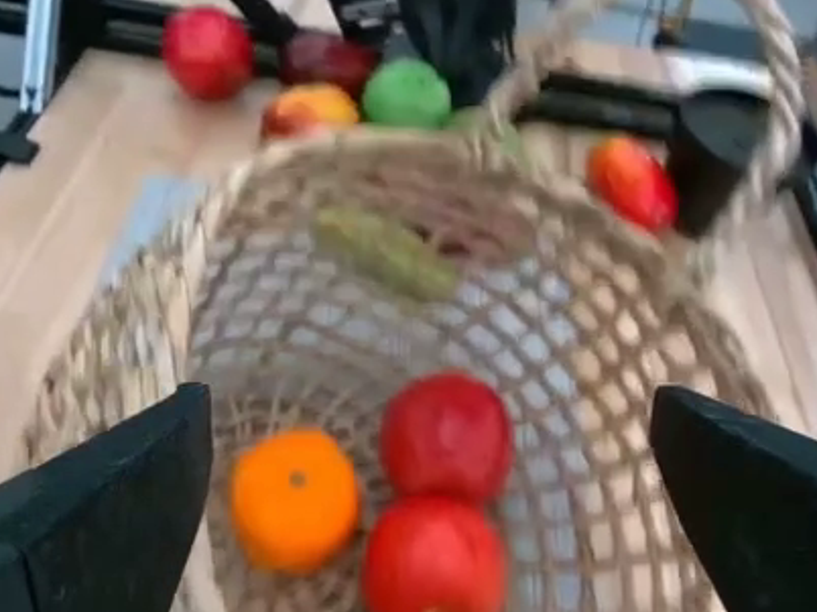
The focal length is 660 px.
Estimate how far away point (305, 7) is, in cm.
74.8
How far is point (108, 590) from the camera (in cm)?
7.2
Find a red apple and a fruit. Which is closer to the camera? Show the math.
Red apple: at (208, 49), depth ≈ 59.2 cm
Fruit: at (293, 474), depth ≈ 34.3 cm
Comparison: 34.3 < 59.2
Answer: fruit
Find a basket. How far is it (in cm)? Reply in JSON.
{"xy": [285, 303], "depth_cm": 43.0}
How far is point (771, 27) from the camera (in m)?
0.246
